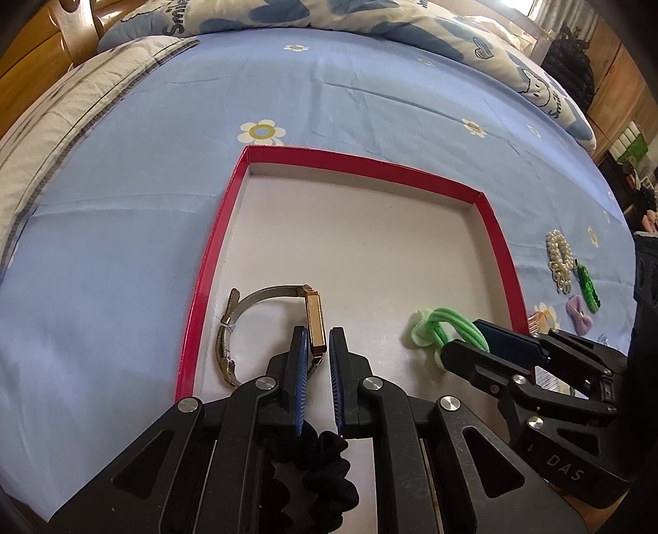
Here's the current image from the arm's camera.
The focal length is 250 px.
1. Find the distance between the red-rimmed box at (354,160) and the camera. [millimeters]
183 millimetres
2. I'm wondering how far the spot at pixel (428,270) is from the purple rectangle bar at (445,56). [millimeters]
not in view
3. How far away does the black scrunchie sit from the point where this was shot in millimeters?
88 millimetres
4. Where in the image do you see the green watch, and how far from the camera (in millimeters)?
green watch not visible
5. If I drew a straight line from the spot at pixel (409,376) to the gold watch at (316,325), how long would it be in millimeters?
69 millimetres
